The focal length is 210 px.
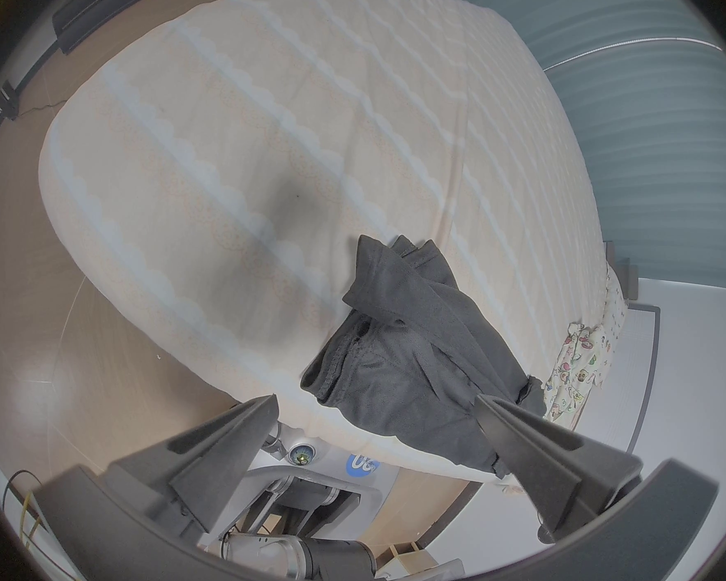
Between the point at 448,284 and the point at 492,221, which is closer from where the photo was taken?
the point at 448,284

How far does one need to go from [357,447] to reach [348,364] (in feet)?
0.381

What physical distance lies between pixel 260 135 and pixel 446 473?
510mm

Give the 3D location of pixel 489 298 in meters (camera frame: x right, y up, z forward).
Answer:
(0.169, -0.011, 0.257)

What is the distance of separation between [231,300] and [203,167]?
0.318ft

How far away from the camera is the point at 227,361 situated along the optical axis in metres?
0.137

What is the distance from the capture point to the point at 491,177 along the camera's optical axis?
247 millimetres

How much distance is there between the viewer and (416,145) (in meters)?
0.193

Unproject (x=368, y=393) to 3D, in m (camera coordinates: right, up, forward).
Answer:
(0.004, -0.090, 0.174)

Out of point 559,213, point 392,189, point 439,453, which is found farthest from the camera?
point 559,213

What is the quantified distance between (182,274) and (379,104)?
22.9 centimetres

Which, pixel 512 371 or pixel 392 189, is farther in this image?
pixel 512 371

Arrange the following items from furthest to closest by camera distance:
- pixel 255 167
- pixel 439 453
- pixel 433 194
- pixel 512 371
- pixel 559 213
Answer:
pixel 559 213 → pixel 512 371 → pixel 439 453 → pixel 433 194 → pixel 255 167

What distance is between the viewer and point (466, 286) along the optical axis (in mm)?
235

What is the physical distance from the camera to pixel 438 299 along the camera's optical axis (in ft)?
0.560

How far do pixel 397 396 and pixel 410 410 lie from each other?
0.99 inches

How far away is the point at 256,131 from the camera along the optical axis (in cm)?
13.0

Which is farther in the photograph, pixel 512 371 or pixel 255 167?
pixel 512 371

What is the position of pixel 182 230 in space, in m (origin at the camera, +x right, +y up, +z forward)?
(-0.122, 0.041, 0.116)

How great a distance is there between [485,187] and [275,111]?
0.256 meters

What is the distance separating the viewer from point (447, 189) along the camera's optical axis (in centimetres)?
21.0

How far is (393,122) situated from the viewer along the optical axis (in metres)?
0.181

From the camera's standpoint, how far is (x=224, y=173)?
0.124m
